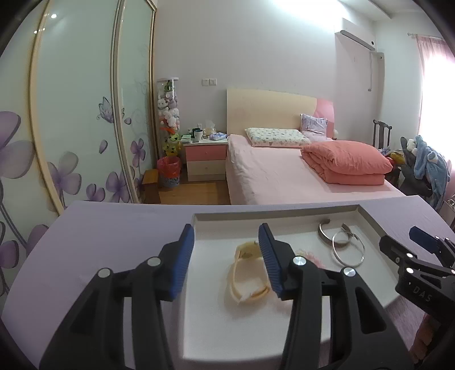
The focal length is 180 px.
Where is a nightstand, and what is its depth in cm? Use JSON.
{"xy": [206, 156], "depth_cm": 183.0}
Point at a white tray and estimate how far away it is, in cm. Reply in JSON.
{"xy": [218, 329], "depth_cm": 13.7}
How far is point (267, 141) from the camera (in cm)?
164.9
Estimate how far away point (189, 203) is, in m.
1.60
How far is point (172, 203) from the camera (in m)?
1.60
